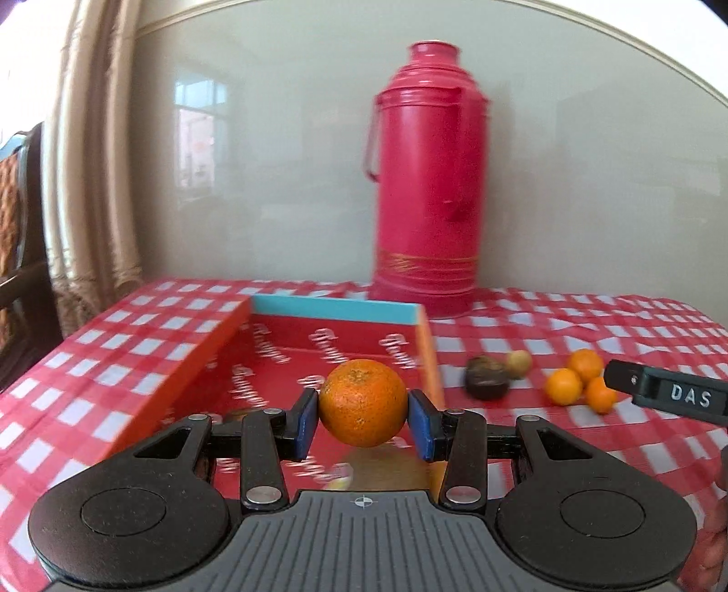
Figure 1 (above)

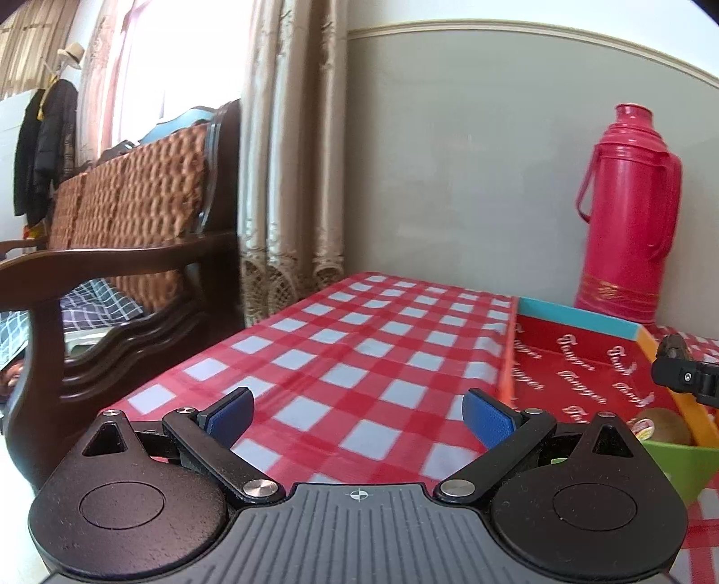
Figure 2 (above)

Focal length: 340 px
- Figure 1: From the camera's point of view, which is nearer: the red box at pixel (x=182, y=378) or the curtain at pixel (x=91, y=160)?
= red box
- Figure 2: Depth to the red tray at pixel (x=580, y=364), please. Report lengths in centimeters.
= 31.4
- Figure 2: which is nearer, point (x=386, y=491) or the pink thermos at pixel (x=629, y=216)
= point (x=386, y=491)
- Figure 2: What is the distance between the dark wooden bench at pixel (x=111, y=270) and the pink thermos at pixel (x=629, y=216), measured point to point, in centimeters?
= 77.0
